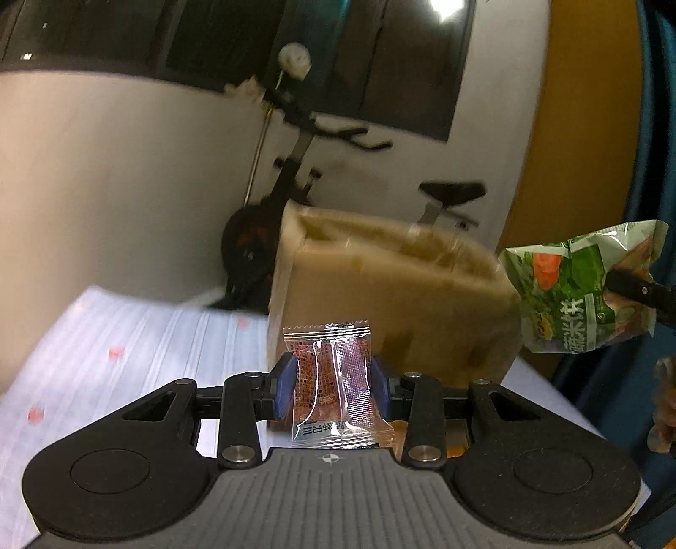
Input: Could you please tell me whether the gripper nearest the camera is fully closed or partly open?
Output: It is partly open, with a small clear packet between its fingertips.
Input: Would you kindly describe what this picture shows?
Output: A black gripper holds a small clear packet in front of a cardboard box on a pale, striped surface, while another gripper holds a green snack bag at the right and an exercise bike stands in the background.
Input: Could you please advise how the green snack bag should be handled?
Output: Grip it gently to avoid crushing.
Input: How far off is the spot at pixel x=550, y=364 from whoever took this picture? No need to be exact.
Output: 71 cm
